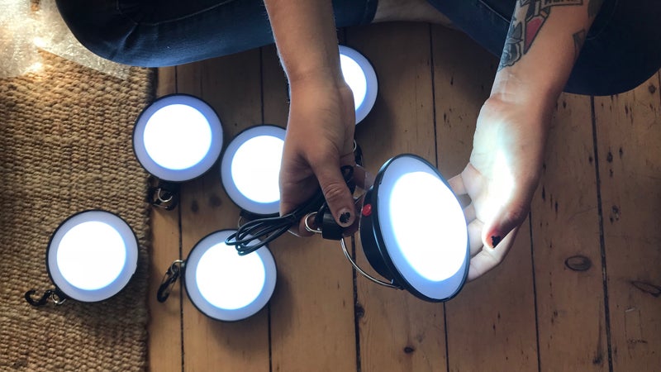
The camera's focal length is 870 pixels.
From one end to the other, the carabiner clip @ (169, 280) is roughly 5.3 centimetres.
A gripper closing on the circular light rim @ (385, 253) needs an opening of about 10.8 centimetres.
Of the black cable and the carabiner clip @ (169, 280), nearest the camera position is the black cable.
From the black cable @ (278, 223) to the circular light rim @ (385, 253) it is 13.2 centimetres.
